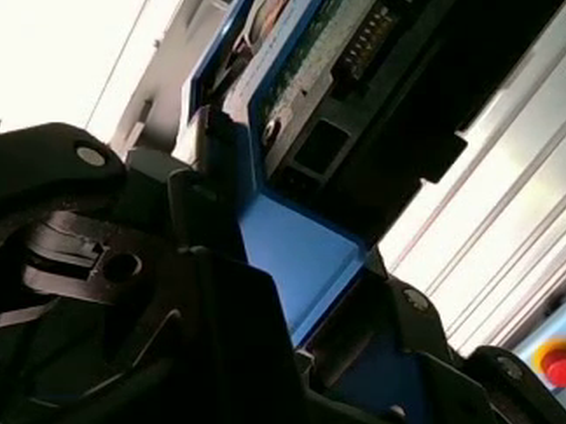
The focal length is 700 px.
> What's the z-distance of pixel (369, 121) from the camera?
0.125 meters
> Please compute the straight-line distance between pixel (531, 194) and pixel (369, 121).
0.439 meters
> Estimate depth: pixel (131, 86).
0.476 meters
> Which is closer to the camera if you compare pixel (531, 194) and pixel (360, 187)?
pixel (360, 187)
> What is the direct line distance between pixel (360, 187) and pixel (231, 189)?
0.025 meters
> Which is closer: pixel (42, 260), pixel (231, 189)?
pixel (42, 260)
